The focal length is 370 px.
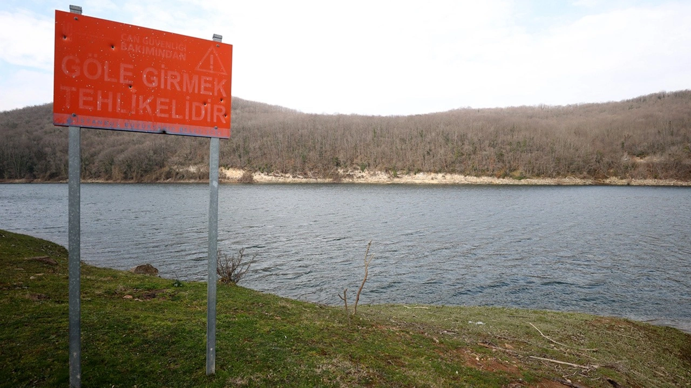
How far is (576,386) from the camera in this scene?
22.1 ft

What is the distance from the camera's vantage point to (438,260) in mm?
24422

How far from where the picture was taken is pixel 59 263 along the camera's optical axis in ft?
42.5

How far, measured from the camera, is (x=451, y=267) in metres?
22.9

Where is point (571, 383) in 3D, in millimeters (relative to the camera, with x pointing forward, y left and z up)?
(6887, -4180, -3511)

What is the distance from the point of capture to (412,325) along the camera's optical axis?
10148 millimetres

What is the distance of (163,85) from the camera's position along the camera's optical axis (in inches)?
179

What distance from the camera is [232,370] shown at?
5.36 m

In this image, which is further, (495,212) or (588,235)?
(495,212)

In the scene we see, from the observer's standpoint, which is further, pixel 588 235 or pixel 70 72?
pixel 588 235

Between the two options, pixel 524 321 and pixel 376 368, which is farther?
pixel 524 321

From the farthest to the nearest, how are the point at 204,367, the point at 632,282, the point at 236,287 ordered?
1. the point at 632,282
2. the point at 236,287
3. the point at 204,367

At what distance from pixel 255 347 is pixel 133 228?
3476 centimetres

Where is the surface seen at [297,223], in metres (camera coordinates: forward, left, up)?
(40.25, 5.17, -3.18)

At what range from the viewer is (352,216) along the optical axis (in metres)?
46.6

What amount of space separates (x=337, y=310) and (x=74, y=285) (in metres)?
7.50

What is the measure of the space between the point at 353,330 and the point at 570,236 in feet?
108

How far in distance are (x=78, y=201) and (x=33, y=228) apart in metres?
40.0

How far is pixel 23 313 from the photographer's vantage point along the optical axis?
6605 millimetres

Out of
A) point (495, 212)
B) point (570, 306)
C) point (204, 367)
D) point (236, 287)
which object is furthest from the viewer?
point (495, 212)

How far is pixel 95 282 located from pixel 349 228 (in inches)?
1129

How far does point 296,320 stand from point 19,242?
14770 mm

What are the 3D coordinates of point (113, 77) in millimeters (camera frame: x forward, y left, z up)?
(4293, 2674, 1342)
